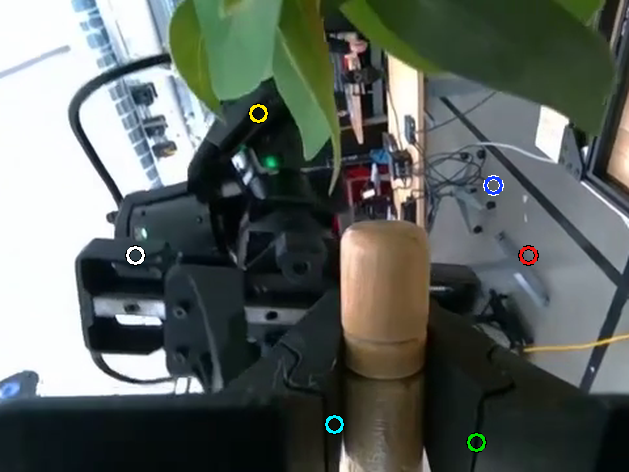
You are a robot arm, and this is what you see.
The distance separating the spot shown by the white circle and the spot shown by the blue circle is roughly 3.109 m.
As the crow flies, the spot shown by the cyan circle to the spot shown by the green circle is 0.025 m.
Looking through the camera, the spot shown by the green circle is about 0.059 m away.
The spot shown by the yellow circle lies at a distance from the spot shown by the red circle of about 2.690 m.
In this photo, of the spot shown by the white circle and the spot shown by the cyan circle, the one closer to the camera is the spot shown by the cyan circle.
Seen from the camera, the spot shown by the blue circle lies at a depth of 2.963 m.
